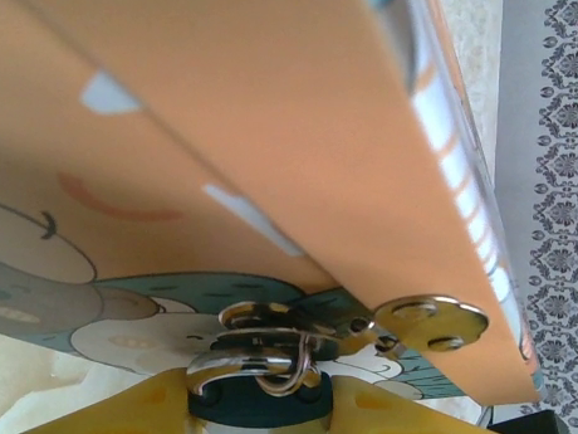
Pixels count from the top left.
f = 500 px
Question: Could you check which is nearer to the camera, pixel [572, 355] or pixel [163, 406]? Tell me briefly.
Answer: Looks like pixel [163, 406].

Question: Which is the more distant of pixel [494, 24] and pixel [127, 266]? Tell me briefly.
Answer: Pixel [494, 24] is farther.

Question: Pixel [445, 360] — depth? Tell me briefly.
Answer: Close to 8.9cm.

